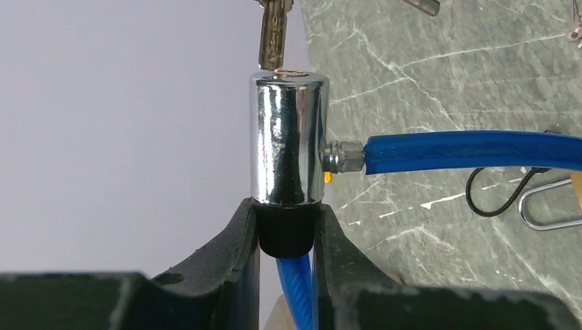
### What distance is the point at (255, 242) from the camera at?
101mm

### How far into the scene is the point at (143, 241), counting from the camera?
670mm

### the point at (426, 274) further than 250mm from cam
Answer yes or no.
Yes

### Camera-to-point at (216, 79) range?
796mm

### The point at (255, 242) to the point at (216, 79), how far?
737mm

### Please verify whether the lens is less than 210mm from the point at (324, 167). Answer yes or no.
Yes

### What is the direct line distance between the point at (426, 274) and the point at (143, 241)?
473mm

